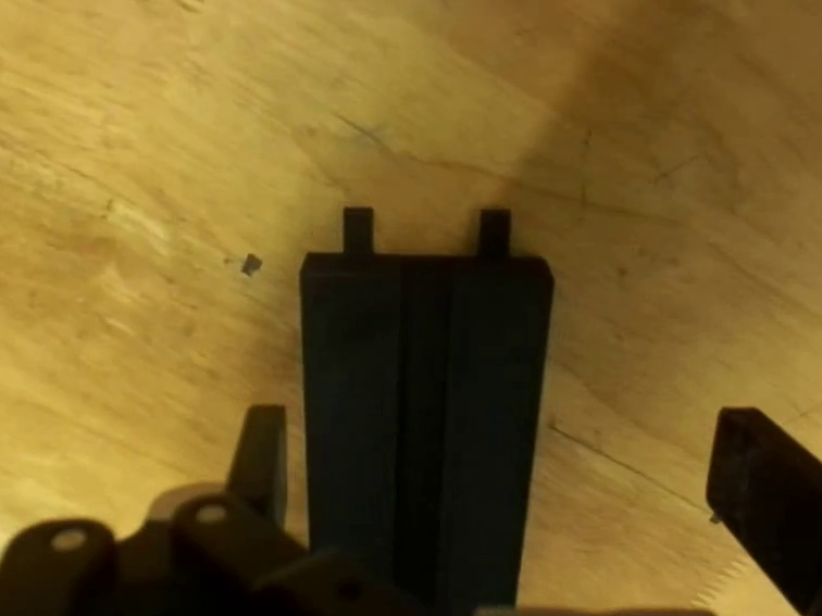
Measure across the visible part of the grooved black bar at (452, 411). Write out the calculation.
Real size ≈ 6.3 cm
Edges: (303, 409), (539, 413)
Size in the image = sqrt((539 - 303)^2 + (413 - 409)^2) = 236 px
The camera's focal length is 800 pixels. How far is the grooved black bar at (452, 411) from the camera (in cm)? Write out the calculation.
Depth = focal length * real size / size in the image = 800 * 6.3 / 236 = 21.4 cm
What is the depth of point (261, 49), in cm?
19.2
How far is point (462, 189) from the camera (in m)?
0.203
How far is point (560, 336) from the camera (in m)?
0.220
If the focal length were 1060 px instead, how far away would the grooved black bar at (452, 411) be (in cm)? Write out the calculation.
Depth = focal length * real size / size in the image = 1060 * 6.3 / 236 = 28.3 cm
